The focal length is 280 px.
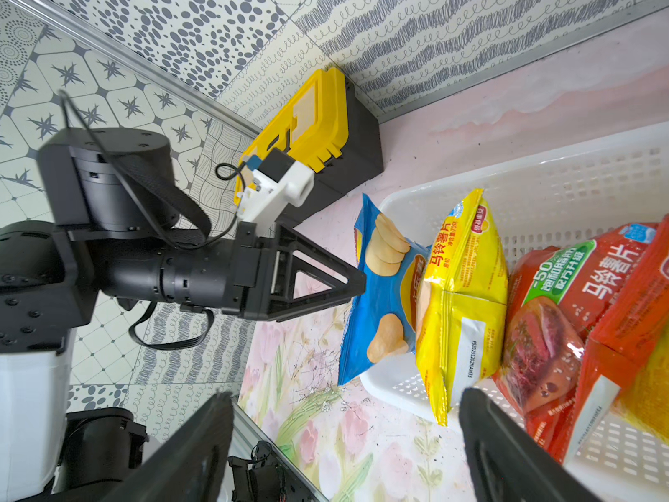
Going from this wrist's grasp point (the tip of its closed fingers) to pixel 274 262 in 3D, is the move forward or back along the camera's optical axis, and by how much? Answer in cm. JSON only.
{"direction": "forward", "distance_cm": 11.5}

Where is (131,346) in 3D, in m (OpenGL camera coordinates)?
(-0.481, -0.209, -0.685)

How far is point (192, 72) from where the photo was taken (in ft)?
2.243

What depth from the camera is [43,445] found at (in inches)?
9.92

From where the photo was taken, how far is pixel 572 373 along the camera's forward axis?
0.171 m

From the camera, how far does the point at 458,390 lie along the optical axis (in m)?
0.218

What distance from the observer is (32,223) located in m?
0.223

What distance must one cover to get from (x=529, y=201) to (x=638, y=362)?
0.200 metres

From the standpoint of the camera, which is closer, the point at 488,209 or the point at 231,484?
the point at 488,209

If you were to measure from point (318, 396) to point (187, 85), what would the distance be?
77.8 centimetres

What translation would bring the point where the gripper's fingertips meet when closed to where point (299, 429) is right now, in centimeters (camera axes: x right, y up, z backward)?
(-7.6, -29.9, -50.0)

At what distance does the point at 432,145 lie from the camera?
0.517 m

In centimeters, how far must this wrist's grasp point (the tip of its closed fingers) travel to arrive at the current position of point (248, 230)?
14.7

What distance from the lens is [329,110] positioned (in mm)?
492

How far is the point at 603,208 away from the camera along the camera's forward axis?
29.3 centimetres

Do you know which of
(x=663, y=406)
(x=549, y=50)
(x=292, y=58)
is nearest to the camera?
(x=663, y=406)

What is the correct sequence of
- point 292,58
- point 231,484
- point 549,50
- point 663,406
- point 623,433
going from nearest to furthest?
1. point 663,406
2. point 623,433
3. point 549,50
4. point 231,484
5. point 292,58

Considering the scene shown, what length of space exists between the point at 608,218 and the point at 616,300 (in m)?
0.203

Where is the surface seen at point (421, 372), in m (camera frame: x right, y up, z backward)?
(0.073, -0.094, -0.233)

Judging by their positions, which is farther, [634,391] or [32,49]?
[32,49]

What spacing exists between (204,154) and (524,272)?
80.7cm

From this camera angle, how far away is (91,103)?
2.072 feet

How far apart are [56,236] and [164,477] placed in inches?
7.67

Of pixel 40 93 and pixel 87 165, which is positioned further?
pixel 40 93

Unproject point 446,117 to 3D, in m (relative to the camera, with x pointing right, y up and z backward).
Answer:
(0.208, 0.231, -0.508)

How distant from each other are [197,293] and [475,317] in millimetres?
223

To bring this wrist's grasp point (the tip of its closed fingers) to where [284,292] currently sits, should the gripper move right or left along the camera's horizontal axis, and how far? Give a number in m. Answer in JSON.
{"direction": "left", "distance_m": 0.042}
